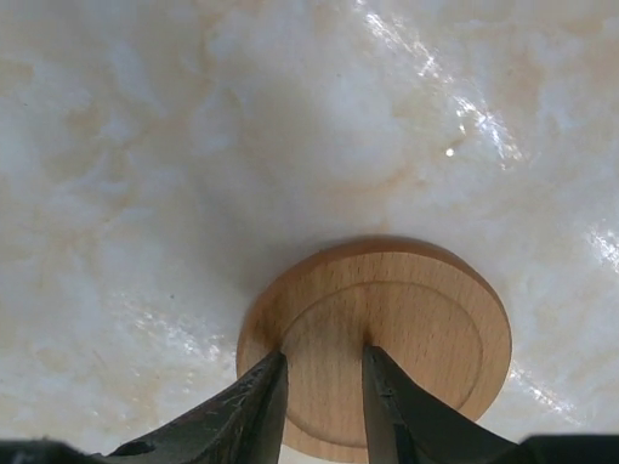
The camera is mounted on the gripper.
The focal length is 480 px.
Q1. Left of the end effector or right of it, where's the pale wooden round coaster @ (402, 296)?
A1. right

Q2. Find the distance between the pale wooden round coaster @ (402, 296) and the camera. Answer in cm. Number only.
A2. 14.4

